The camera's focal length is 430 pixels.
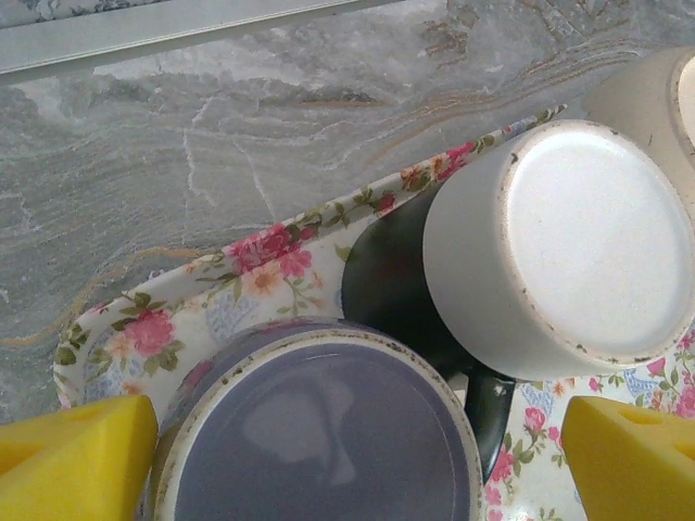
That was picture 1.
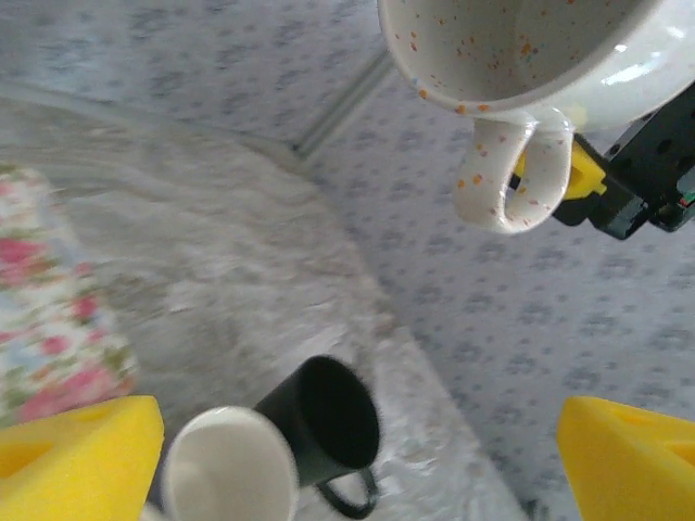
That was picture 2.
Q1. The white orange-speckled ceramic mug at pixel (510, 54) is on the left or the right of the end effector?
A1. right

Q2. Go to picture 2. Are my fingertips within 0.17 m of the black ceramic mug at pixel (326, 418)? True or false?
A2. false

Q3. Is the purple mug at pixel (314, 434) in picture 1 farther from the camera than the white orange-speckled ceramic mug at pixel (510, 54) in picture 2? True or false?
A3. false

